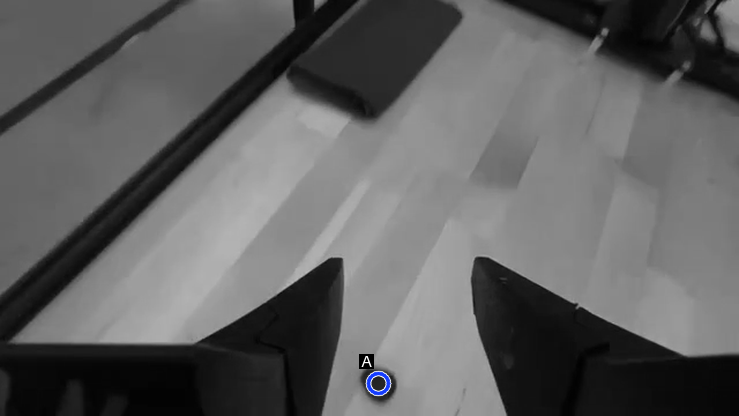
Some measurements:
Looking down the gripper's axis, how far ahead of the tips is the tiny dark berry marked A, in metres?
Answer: 0.126 m.
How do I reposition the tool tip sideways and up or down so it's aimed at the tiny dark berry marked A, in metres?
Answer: Left: 0.006 m / down: 0.165 m.
